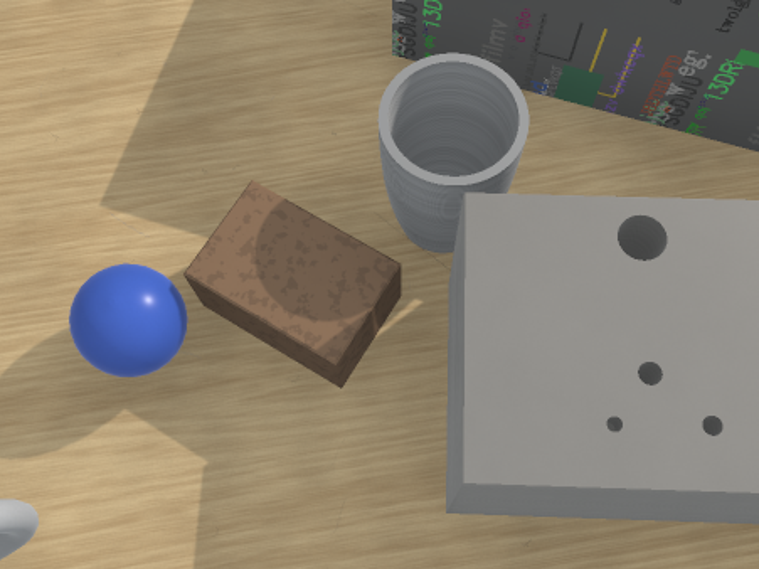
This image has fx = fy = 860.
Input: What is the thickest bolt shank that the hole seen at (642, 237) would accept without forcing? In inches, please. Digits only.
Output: 0.6
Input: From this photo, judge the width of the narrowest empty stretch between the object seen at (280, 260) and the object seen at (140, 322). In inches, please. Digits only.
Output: 0.2
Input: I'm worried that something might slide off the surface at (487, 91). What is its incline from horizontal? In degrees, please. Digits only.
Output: 89
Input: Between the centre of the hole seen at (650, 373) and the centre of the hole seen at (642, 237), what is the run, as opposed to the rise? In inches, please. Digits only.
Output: 1.6
